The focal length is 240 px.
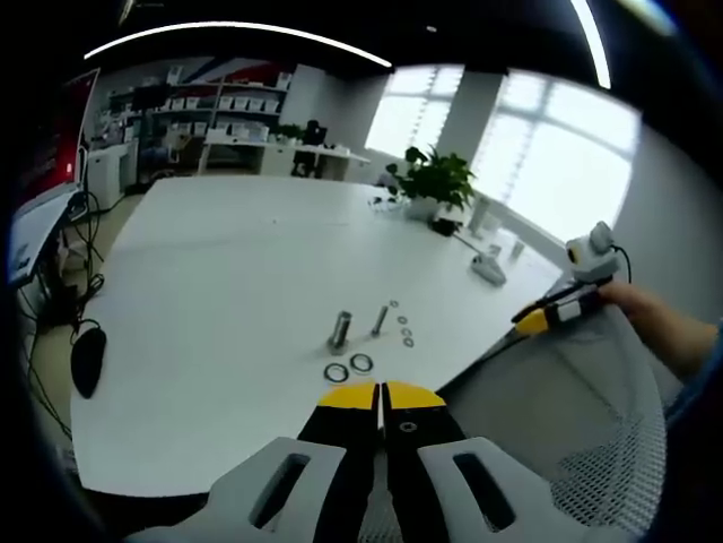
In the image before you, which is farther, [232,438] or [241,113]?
[241,113]

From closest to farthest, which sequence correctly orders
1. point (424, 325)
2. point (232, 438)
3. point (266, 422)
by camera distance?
point (232, 438) → point (266, 422) → point (424, 325)

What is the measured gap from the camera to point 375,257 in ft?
2.08

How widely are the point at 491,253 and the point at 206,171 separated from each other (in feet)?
14.77

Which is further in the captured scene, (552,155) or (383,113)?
(383,113)

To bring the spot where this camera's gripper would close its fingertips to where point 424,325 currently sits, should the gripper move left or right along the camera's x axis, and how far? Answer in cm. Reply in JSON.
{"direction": "right", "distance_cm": 9.7}

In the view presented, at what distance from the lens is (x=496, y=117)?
7.456ft

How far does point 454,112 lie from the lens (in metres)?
2.70

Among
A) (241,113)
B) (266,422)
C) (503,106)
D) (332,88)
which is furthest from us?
(332,88)

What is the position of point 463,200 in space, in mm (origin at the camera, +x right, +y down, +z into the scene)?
(437, -370, 1094)

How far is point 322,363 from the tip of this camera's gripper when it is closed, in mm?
215

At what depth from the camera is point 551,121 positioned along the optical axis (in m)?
1.72

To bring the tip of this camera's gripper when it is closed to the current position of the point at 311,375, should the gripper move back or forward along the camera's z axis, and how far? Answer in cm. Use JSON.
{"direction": "forward", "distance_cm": 16.6}

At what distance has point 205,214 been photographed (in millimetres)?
551

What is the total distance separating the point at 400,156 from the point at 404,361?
3950 mm

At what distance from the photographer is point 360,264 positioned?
1.903 feet

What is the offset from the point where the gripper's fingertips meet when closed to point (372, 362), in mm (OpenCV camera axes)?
(-3, 80, 217)

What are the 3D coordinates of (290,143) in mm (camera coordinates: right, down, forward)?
(-1189, -1842, 2820)

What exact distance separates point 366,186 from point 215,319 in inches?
51.87

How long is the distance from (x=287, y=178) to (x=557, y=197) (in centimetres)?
254.9

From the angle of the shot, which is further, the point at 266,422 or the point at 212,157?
the point at 212,157

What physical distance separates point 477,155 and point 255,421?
3.25 m

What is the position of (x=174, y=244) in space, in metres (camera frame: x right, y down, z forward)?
(-0.460, -0.069, 0.398)

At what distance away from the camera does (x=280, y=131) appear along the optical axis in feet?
8.95

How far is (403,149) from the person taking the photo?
361.2 cm

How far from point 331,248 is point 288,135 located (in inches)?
120.47

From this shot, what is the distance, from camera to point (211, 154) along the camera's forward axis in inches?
137.84
